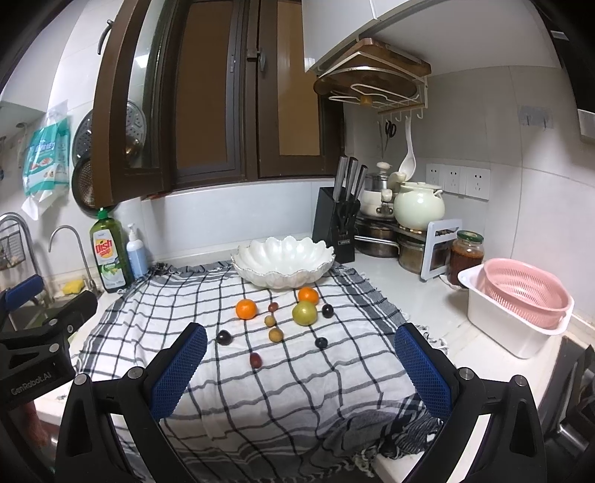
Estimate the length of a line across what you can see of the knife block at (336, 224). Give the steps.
Real span ~ 13.5 cm
Endpoints: (313, 222), (354, 226)
Span in the image = sqrt((354 - 313)**2 + (226 - 222)**2) = 41 px
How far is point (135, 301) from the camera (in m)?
0.49
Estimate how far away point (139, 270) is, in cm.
58.5
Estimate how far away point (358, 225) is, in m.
0.76
